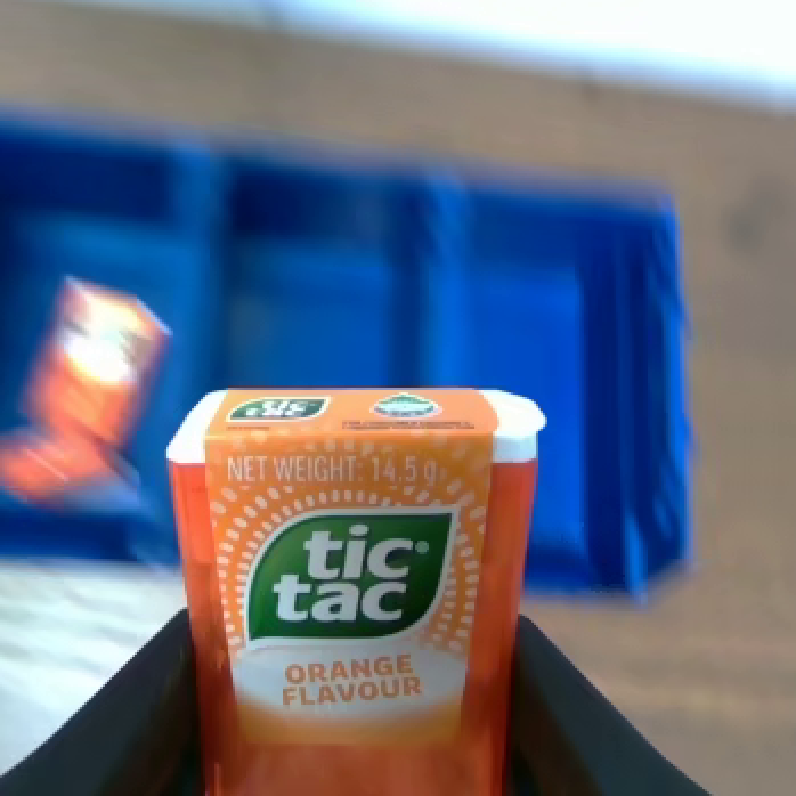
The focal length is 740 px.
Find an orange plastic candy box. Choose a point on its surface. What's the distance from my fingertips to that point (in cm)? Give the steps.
Where the fingertips would meet: pixel (341, 661), depth ≈ 9.6 cm
Orange plastic candy box: pixel (352, 491), depth ≈ 6.8 cm
Ahead = object depth − fingertip depth = 6.8 − 9.6 = -2.8 cm
Right of the fingertips ≈ 0.1 cm
Down from the fingertips ≈ -2.6 cm
Total distance = √(ahead² + right² + down²) = √((-2.8)² + 0.1² + (-2.6)²) = 3.8 cm
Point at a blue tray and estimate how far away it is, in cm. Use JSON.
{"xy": [334, 270], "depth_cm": 36.9}
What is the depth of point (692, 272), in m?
0.405
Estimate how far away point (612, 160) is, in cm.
41.3
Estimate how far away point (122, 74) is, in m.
0.378
